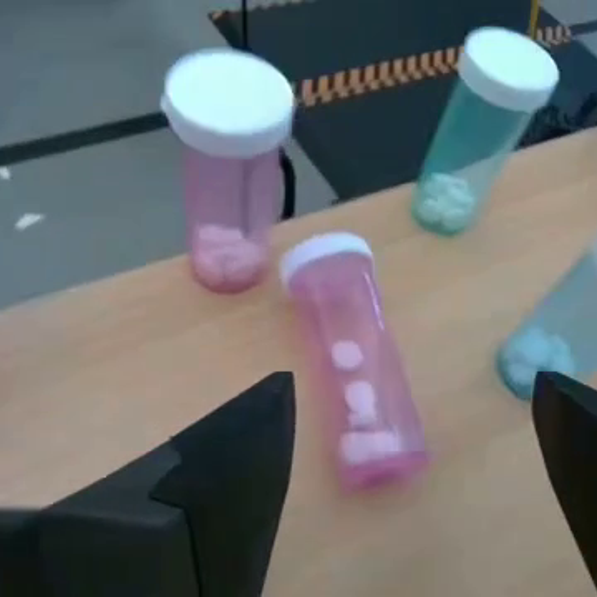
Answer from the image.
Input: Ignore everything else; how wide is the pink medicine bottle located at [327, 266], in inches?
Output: 0.9 inches
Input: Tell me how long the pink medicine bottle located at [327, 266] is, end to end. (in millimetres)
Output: 69 millimetres
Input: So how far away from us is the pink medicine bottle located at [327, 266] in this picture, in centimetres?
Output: 15.6 centimetres
